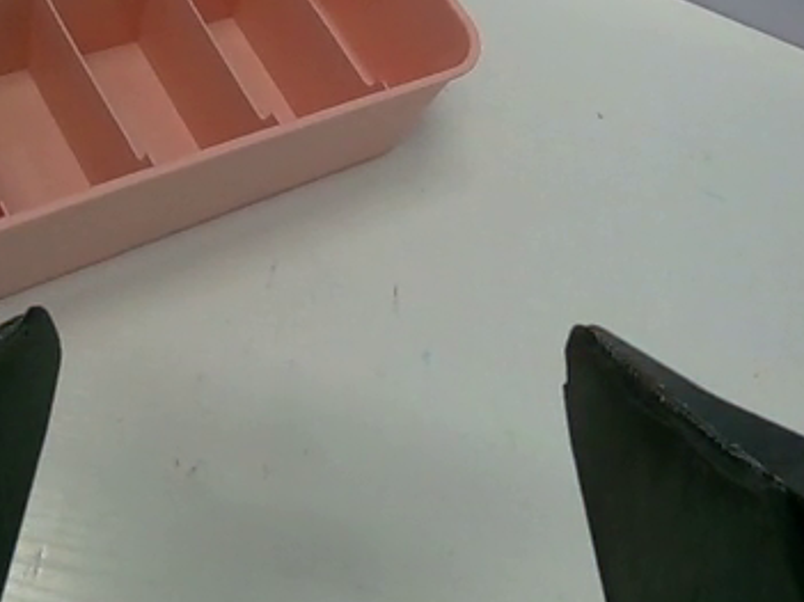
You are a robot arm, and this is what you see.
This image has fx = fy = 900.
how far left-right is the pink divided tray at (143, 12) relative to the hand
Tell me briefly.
Roughly 9.8 centimeters left.

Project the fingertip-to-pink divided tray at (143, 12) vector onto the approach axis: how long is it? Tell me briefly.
Close to 28.4 centimeters.

